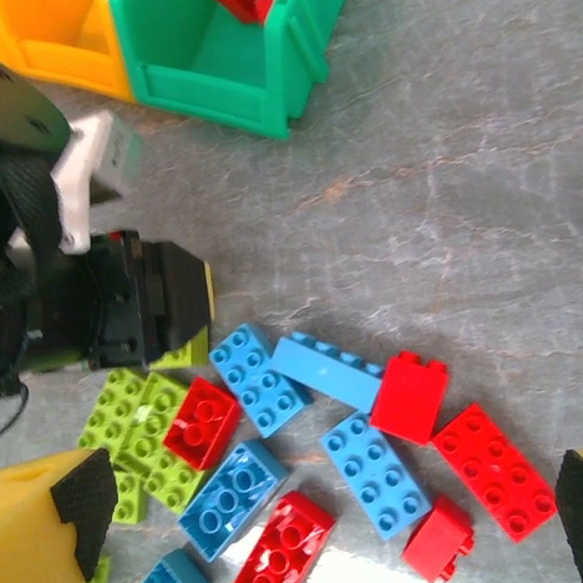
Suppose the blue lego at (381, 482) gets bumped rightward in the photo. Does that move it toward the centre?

No

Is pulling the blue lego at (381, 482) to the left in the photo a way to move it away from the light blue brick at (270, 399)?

No

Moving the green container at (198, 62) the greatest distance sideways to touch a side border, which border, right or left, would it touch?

Right

